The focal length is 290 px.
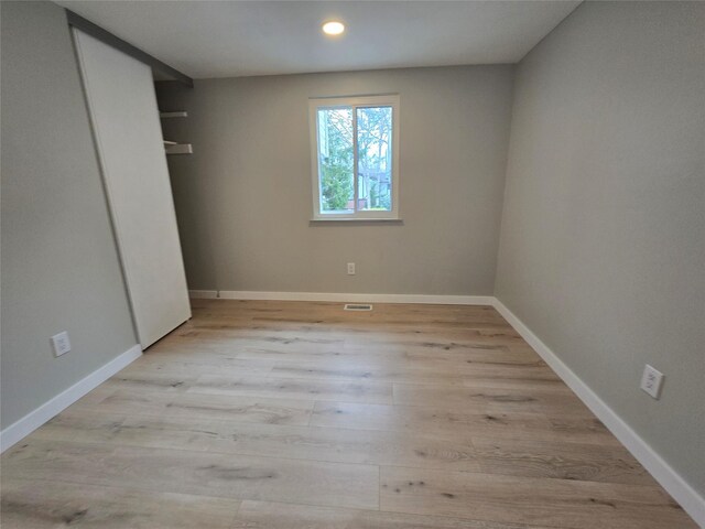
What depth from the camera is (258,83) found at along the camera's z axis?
2.71m

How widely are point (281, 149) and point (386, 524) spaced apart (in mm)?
2873

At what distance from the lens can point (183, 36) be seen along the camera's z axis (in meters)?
1.99

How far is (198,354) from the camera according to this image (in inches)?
86.1

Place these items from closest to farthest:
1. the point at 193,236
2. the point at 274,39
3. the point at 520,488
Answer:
the point at 520,488, the point at 274,39, the point at 193,236

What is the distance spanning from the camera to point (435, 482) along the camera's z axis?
1.19m

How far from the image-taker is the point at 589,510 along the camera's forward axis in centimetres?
107

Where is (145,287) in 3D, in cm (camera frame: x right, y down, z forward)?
(-160, 17, 222)

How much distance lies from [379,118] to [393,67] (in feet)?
1.38

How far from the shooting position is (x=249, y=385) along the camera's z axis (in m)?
1.82

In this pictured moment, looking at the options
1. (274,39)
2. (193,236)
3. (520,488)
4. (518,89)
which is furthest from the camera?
(193,236)

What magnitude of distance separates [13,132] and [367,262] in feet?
8.32

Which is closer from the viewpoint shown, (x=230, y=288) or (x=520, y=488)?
(x=520, y=488)

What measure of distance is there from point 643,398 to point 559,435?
0.40m

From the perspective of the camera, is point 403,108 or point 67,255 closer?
point 67,255

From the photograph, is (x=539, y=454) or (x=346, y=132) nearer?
(x=539, y=454)

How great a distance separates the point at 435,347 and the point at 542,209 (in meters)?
1.28

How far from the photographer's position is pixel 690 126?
108 centimetres

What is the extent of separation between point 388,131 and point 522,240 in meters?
1.56

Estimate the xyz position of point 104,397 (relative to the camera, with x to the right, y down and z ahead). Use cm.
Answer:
(-151, 80, 174)

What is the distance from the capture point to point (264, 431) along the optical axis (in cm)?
146

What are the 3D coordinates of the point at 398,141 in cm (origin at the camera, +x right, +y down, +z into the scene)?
(43, -117, 273)

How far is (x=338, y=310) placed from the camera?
295cm
